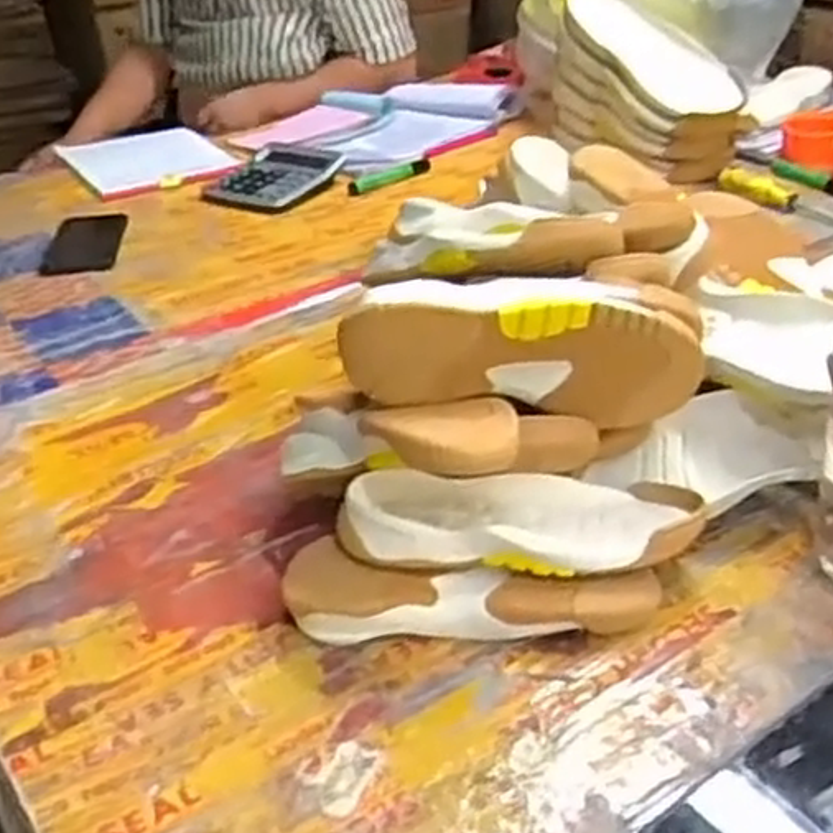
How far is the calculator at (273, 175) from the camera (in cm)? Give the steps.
Edge pixels: (203, 199), (343, 158)
Actual span across the line of sight ≈ 18.8 cm
Apparent span = sqrt((343 - 203)^2 + (199 - 158)^2) = 146 px
Focal length ≈ 1140 px
Depth = focal length * actual span / apparent span = 1140 * 18.8 / 146 = 146.8 cm
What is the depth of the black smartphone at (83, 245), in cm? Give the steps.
Edge pixels: (38, 271), (127, 216)
Actual span across the line of sight ≈ 12.1 cm
Apparent span = sqrt((127 - 38)^2 + (271 - 216)^2) = 105 px
Depth = focal length * actual span / apparent span = 1140 * 12.1 / 105 = 131.4 cm
